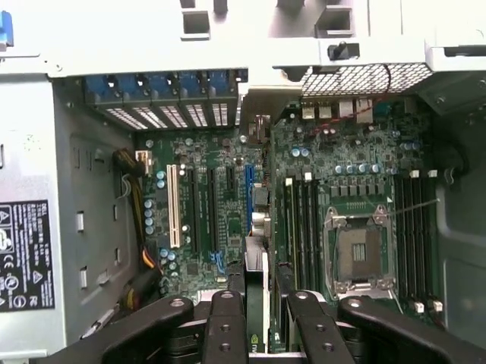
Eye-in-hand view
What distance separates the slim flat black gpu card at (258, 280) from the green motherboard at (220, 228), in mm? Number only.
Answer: 185
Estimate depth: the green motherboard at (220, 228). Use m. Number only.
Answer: 0.321
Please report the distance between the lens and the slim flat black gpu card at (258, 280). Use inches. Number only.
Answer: 5.5
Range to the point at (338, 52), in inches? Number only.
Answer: 6.9
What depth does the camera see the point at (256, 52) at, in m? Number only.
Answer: 0.174
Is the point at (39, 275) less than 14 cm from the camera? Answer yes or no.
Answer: no
